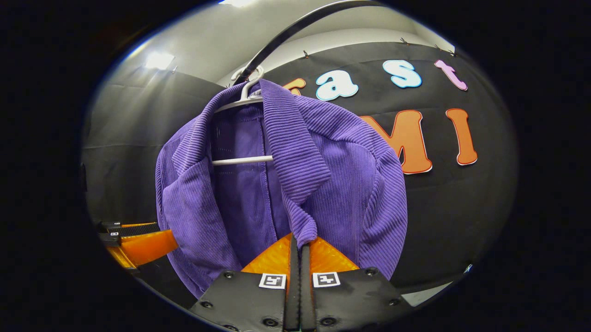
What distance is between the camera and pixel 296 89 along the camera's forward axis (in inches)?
34.51

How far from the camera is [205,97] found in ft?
2.603

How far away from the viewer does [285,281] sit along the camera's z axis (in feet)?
0.196

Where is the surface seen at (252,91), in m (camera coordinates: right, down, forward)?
(-0.071, -0.143, 0.200)

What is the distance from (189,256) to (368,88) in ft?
3.152

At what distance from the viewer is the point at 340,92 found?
704 millimetres

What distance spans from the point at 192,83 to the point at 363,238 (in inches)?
50.98

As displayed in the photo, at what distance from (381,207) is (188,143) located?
0.262 meters

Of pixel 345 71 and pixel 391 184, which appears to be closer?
pixel 391 184

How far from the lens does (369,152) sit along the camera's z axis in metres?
0.153

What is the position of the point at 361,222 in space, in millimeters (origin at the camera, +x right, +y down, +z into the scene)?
(71, 66, 143)

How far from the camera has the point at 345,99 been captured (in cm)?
68.8

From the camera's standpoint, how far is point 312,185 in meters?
0.139

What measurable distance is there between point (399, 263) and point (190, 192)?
0.945 metres

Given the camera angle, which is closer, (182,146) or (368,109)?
(182,146)

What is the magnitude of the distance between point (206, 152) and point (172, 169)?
88 mm

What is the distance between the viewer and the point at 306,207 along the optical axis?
0.528 feet

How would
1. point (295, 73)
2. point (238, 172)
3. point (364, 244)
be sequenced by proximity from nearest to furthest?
point (364, 244) → point (238, 172) → point (295, 73)

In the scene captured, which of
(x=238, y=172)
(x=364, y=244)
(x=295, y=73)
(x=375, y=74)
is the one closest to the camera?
(x=364, y=244)

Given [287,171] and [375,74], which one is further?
[375,74]

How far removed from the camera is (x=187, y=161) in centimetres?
15.2

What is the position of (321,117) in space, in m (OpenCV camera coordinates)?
(0.029, -0.071, 0.167)

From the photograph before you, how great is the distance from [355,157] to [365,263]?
5.67 inches
